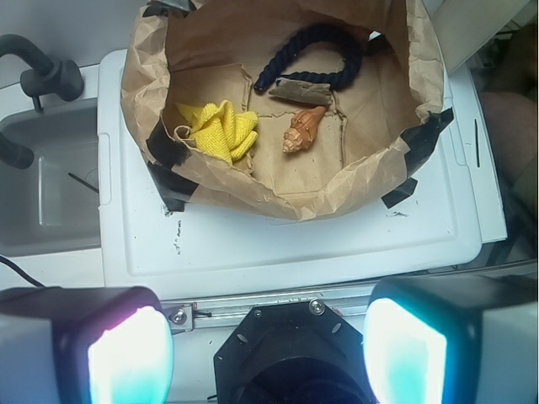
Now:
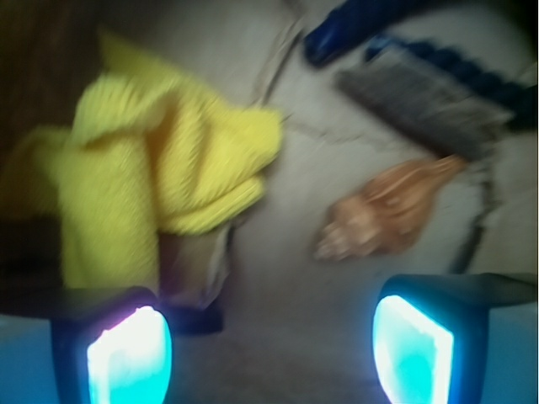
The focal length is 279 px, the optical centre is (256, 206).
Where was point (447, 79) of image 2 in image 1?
[305, 82]
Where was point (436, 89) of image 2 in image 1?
[302, 86]
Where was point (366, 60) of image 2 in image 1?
[277, 86]
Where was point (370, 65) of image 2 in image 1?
[279, 86]
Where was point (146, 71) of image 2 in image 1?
[199, 112]
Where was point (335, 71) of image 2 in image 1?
[268, 93]
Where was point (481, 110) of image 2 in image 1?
[320, 87]
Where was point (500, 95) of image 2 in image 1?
[325, 80]
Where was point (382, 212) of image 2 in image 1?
[299, 128]
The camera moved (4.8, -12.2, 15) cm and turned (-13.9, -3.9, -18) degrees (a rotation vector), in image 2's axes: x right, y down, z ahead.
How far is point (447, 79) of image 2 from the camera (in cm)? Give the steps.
In image 1: (305, 82)
Lens distortion: too large to triangulate
Estimated depth ≈ 9.3 cm
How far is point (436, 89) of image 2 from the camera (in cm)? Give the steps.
In image 1: (302, 86)
Lens distortion: too large to triangulate
Estimated depth ≈ 9.3 cm
